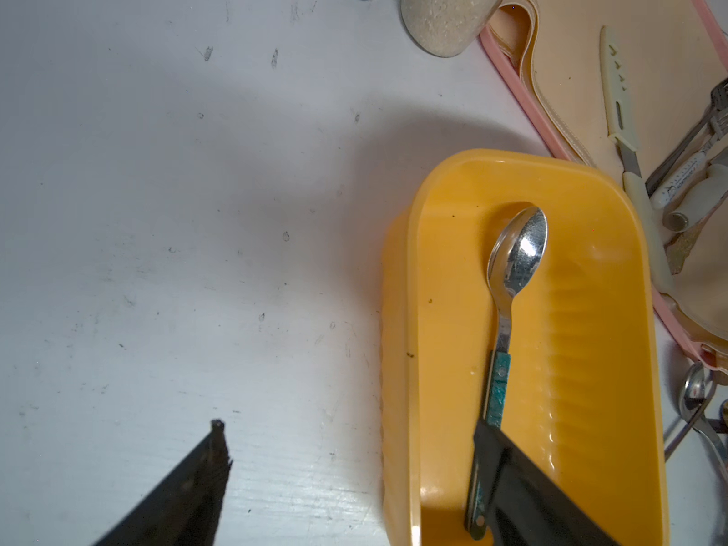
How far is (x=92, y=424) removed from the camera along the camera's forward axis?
154 millimetres

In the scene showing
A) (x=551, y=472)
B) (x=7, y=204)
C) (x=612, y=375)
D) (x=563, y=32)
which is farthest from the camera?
(x=563, y=32)

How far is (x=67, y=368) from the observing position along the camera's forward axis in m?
0.152

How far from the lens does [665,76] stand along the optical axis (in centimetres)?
31.0

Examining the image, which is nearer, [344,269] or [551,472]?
[344,269]

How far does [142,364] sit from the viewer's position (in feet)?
0.535

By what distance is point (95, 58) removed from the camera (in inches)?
6.42

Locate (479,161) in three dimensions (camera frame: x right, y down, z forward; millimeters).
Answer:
(61, -56, 165)

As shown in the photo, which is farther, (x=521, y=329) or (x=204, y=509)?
(x=521, y=329)

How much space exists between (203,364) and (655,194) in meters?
0.390

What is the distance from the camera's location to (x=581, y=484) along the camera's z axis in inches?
8.69

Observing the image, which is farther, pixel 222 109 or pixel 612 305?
pixel 612 305

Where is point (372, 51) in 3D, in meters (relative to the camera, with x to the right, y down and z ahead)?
(0.006, -0.151, 0.219)

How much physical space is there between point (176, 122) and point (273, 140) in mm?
56

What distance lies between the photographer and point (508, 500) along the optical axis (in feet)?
0.261

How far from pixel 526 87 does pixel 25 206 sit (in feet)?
1.119

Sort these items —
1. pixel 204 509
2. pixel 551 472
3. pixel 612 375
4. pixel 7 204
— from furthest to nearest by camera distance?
pixel 551 472, pixel 612 375, pixel 7 204, pixel 204 509

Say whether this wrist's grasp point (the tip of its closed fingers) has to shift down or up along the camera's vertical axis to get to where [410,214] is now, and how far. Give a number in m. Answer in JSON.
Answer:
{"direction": "up", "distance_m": 0.074}

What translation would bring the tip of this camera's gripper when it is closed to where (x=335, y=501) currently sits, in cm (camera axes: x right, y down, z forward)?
(-1.4, 8.5, 9.6)

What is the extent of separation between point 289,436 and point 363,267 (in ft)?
0.357

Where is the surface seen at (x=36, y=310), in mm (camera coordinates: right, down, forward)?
(-168, 18, 149)

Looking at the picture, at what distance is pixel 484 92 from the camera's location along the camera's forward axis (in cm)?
24.9

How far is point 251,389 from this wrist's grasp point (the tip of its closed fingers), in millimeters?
106

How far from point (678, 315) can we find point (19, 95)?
49.4 centimetres

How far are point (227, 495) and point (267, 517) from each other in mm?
27

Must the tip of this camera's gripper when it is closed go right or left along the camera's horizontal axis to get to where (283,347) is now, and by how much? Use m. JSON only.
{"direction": "left", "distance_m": 0.046}

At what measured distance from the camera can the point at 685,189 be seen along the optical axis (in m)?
0.308
